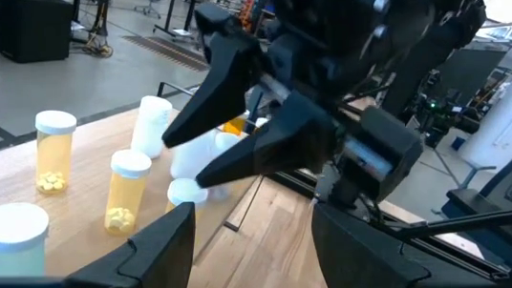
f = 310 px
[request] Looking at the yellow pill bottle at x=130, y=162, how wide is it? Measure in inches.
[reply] 0.9 inches, roughly.
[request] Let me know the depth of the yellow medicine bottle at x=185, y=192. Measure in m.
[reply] About 0.209 meters from the camera.
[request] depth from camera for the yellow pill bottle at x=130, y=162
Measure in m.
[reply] Its depth is about 0.211 meters.
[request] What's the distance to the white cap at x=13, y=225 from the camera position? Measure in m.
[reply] Approximately 0.138 meters.
